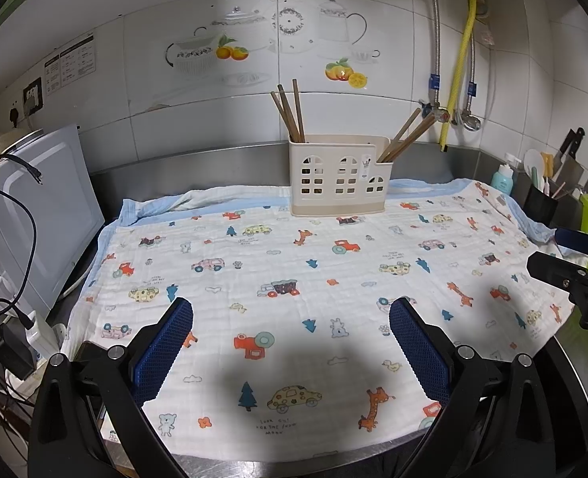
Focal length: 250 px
From where this photo was taken, how far away is the cream utensil holder at (338, 174), in millimeters?

416

Based on this photo, what's the distance between the patterned cloth at (288, 292) and the cream utensil holder at (338, 174), in millimeters?

224

Give the depth of the patterned cloth at (288, 292) relative to the camera. (Unit: millimeters)

316

